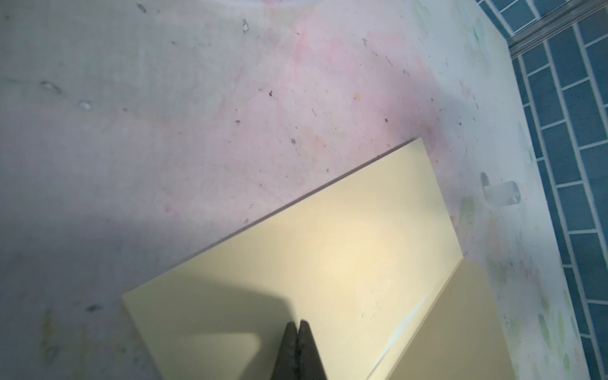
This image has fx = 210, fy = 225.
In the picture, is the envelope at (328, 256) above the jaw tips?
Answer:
yes
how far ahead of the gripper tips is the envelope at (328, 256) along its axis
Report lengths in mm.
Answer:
31
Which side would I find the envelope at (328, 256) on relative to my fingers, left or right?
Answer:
right
